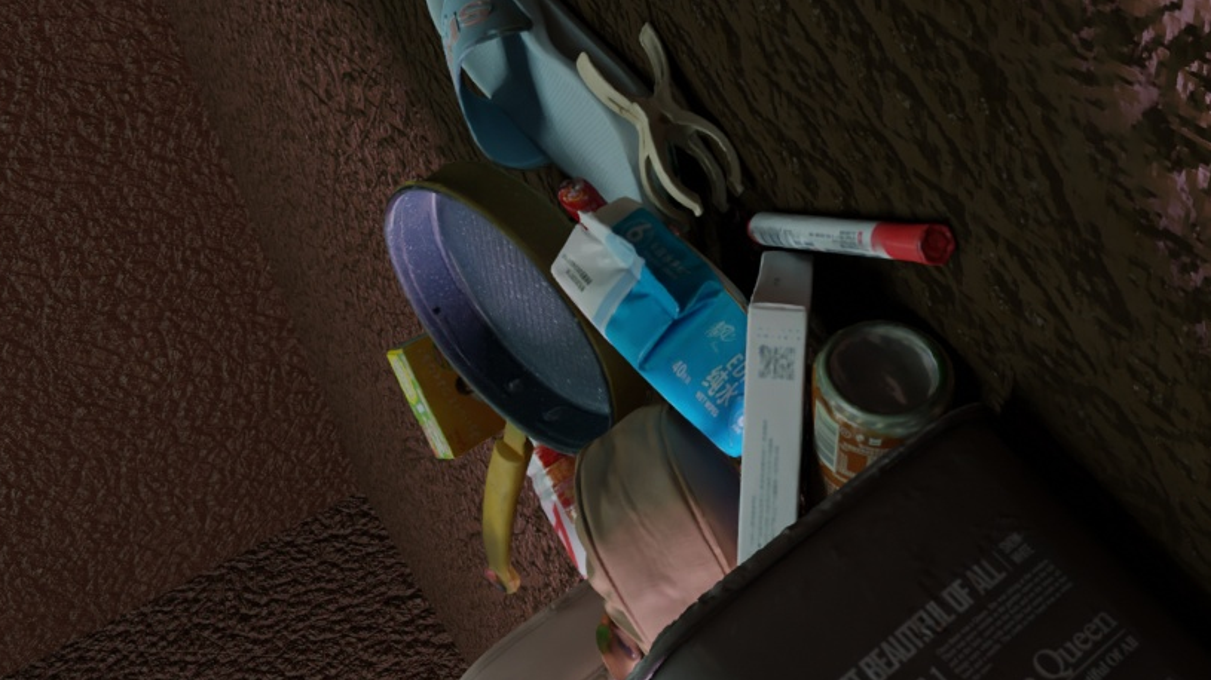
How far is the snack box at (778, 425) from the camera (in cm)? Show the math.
Opposite edges: (782, 252), (764, 546)
Real size ≈ 13.1 cm
Size in the image = sqrt((782 - 764)^2 + (546 - 252)^2) = 295 px
Focal length ≈ 1360 px
Distance = focal length * real size / size in the image = 1360 * 13.1 / 295 = 60.4 cm
